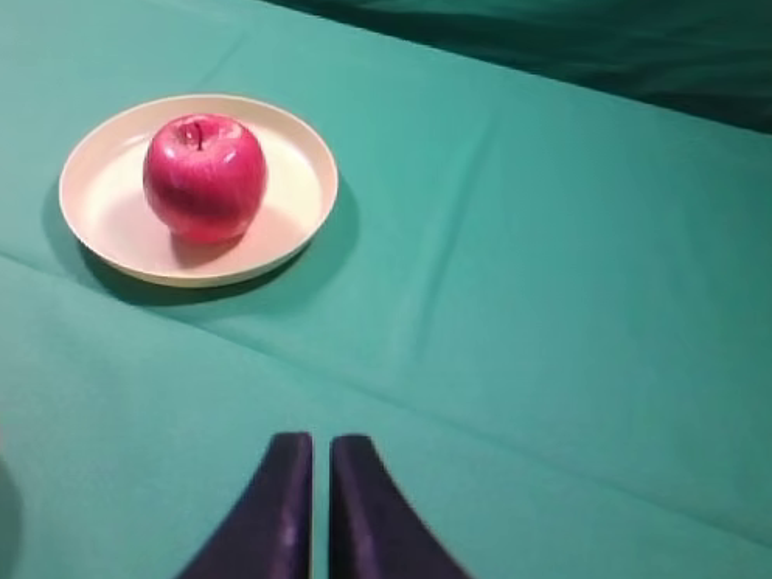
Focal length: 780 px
How wide do my fingers need to spread to hold the apple?
Answer:
7.3 centimeters
